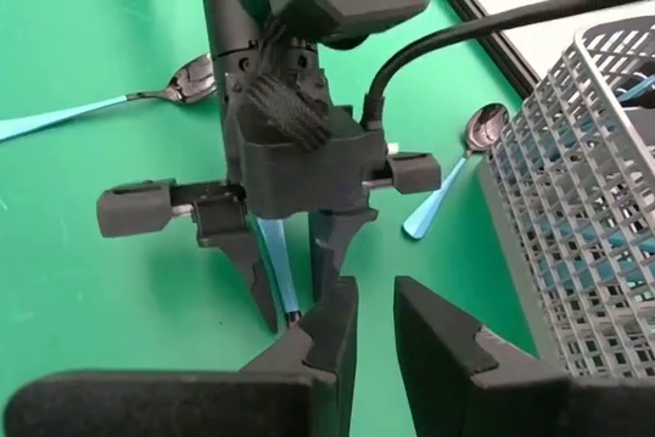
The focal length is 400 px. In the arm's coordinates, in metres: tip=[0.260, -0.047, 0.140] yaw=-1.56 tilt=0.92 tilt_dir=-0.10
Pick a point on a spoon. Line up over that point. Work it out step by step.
Spoon: at (488, 121)
Where the gripper would land: (318, 382)
Error right in the picture: about 0.146 m
Error up in the picture: about 0.223 m
Picture right, in the arm's axes = (cos(yaw), sin(yaw)) = (cos(-1.56), sin(-1.56)) = (0.011, -1.000)
Picture up, in the arm's axes = (-sin(yaw), cos(yaw)) = (1.000, 0.011)
Move = error right * picture right + error up * picture up = 0.146 * (0.011, -1.000) + 0.223 * (1.000, 0.011) = (0.225, -0.144) m
New position = tip + move = (0.260, -0.047) + (0.225, -0.144) = (0.485, -0.191) m
Length of the move = sqrt(0.225^2 + (-0.144)^2) = 0.267 m
Lined up already (within 0.02 m)? 0.267 >= 0.02, so no
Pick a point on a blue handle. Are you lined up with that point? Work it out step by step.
Blue handle: at (275, 229)
Where the gripper would land: (318, 382)
Error right in the picture: about -0.034 m
Error up in the picture: about 0.099 m
Picture right, in the arm's axes = (cos(yaw), sin(yaw)) = (cos(-1.56), sin(-1.56)) = (0.011, -1.000)
Picture up, in the arm's axes = (-sin(yaw), cos(yaw)) = (1.000, 0.011)
Move = error right * picture right + error up * picture up = -0.034 * (0.011, -1.000) + 0.099 * (1.000, 0.011) = (0.099, 0.035) m
New position = tip + move = (0.260, -0.047) + (0.099, 0.035) = (0.359, -0.012) m
Length of the move = sqrt(0.099^2 + 0.035^2) = 0.105 m
Lined up (within 0.02 m)? 0.105 >= 0.02, so no
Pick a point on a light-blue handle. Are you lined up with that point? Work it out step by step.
Light-blue handle: at (418, 220)
Where the gripper would land: (318, 382)
Error right in the picture: about 0.073 m
Error up in the picture: about 0.119 m
Picture right, in the arm's axes = (cos(yaw), sin(yaw)) = (cos(-1.56), sin(-1.56)) = (0.011, -1.000)
Picture up, in the arm's axes = (-sin(yaw), cos(yaw)) = (1.000, 0.011)
Move = error right * picture right + error up * picture up = 0.073 * (0.011, -1.000) + 0.119 * (1.000, 0.011) = (0.120, -0.072) m
New position = tip + move = (0.260, -0.047) + (0.120, -0.072) = (0.380, -0.119) m
Length of the move = sqrt(0.120^2 + (-0.072)^2) = 0.140 m
Lined up (within 0.02 m)? 0.140 >= 0.02, so no
